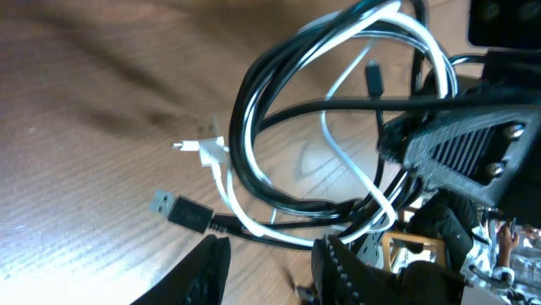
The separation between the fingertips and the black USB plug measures 64 millimetres.
